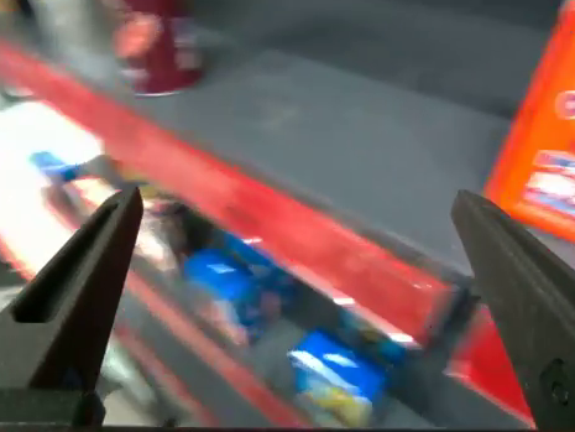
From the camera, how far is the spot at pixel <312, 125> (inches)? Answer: 11.0
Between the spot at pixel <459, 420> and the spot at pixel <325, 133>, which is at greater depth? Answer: spot at pixel <459, 420>
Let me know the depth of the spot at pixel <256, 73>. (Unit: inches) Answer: 12.9
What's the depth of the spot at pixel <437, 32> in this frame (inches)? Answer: 13.7
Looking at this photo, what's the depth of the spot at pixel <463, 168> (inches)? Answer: 9.5
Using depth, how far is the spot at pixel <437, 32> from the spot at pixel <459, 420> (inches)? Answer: 17.4
